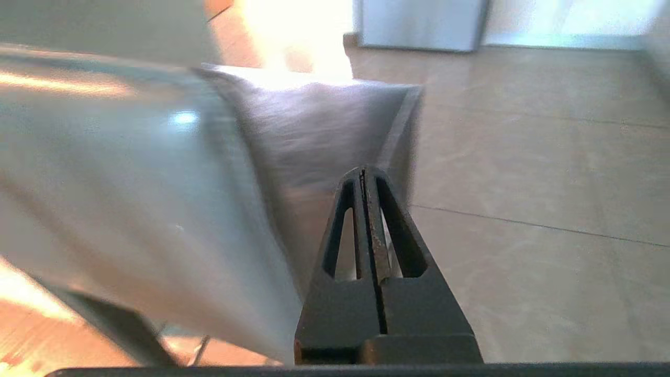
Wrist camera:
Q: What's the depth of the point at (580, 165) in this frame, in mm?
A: Around 1151 mm.
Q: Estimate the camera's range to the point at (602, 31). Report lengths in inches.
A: It's roughly 62.9 in from the lens.
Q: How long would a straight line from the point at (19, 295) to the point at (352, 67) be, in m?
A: Just about 1.639 m.
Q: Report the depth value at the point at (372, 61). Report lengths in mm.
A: It's roughly 1850 mm from the lens.
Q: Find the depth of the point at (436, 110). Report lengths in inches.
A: About 57.7 in.
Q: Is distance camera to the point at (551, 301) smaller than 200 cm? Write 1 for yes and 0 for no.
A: 1
